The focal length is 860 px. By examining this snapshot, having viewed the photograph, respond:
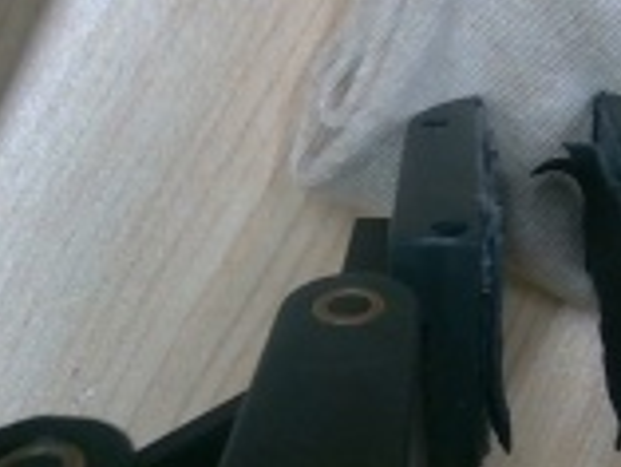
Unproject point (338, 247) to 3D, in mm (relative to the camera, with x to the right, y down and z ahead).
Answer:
(4, 2, 113)

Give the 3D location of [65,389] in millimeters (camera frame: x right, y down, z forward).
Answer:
(-29, 19, 115)

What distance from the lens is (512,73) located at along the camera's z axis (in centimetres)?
8.6

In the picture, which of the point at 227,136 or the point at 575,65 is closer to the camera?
the point at 575,65

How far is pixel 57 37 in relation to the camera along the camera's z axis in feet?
0.371

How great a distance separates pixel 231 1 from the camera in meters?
0.112

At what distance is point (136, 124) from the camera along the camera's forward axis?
0.113 m

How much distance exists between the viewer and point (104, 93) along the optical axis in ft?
0.371

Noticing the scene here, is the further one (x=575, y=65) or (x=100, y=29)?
(x=100, y=29)

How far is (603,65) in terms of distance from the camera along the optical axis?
83mm

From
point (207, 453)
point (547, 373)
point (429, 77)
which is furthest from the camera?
point (547, 373)

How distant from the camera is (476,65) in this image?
87 millimetres

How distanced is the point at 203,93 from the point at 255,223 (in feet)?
0.058

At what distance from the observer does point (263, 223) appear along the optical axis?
11.3 centimetres

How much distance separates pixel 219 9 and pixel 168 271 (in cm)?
3.4

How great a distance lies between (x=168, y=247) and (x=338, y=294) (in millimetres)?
45

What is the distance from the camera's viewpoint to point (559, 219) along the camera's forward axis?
9.4 cm

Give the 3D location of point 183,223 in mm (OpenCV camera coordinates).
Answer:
(-15, -1, 113)

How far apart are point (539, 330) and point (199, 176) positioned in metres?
0.048

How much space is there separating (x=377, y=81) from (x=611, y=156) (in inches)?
1.02

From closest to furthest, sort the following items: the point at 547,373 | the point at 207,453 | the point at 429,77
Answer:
the point at 207,453 → the point at 429,77 → the point at 547,373

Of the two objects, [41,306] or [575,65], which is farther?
[41,306]
